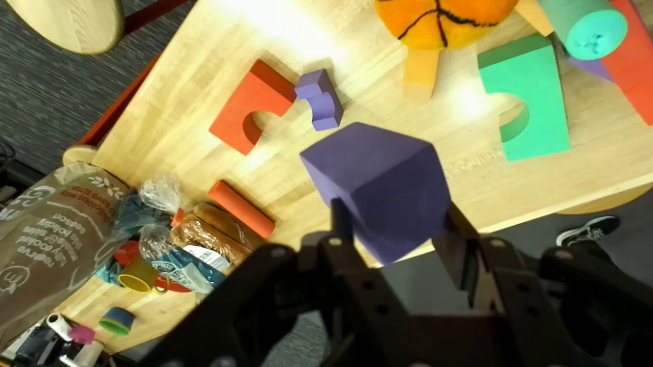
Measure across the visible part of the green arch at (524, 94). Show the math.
Actual span: about 15.3 cm
Edge pixels: (511, 41), (539, 156)
Apparent span = sqrt((539 - 511)^2 + (156 - 41)^2) = 118 px
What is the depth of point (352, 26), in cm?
46.7
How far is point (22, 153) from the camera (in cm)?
263.4
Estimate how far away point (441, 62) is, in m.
0.471
